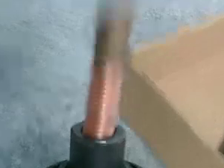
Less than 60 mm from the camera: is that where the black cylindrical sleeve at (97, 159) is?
nope
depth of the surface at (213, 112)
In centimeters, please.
Maybe 28.0 cm.
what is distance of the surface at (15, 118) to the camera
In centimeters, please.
I'd estimate 22.8 cm.
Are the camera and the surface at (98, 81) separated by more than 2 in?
yep
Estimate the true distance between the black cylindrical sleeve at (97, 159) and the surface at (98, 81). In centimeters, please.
Best guess: 2.5 cm.
